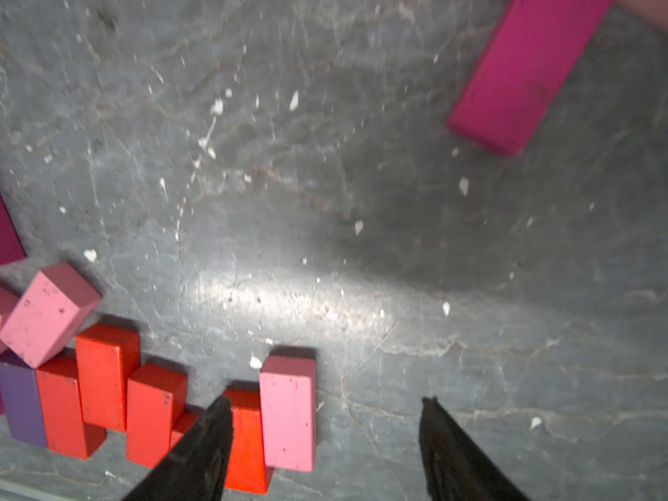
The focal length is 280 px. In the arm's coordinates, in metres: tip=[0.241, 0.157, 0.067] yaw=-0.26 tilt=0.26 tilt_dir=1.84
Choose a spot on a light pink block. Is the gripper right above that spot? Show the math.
Light pink block: pixel (287, 412)
Going straight down, the gripper lands at: (346, 324)
Error right in the image ≈ -0.031 m
Error up in the image ≈ -0.044 m
Image right, in the arm's axes = (cos(yaw), sin(yaw)) = (cos(-0.26), sin(-0.26)) = (0.966, -0.257)
Image up, in the arm's axes = (-sin(yaw), cos(yaw)) = (0.257, 0.966)
Move = error right · image right + error up · image up = -0.031 · (0.966, -0.257) + (-0.044) · (0.257, 0.966) = (-0.041, -0.035) m
New position = tip + move = (0.241, 0.157) + (-0.041, -0.035) = (0.200, 0.122) m
Distance to move = √((-0.041)² + (-0.035)²) = 0.054 m
Lined up (within 0.02 m)? 0.054 ≥ 0.02, so no
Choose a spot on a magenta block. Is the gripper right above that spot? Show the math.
Magenta block: pixel (524, 73)
Going straight down, the gripper lands at: (346, 324)
Error right in the image ≈ 0.065 m
Error up in the image ≈ 0.107 m
Image right, in the arm's axes = (cos(yaw), sin(yaw)) = (cos(-0.26), sin(-0.26)) = (0.966, -0.257)
Image up, in the arm's axes = (-sin(yaw), cos(yaw)) = (0.257, 0.966)
Move = error right · image right + error up · image up = 0.065 · (0.966, -0.257) + 0.107 · (0.257, 0.966) = (0.090, 0.087) m
New position = tip + move = (0.241, 0.157) + (0.090, 0.087) = (0.331, 0.244) m
Distance to move = √(0.090² + 0.087²) = 0.125 m
Lined up (within 0.02 m)? 0.125 ≥ 0.02, so no
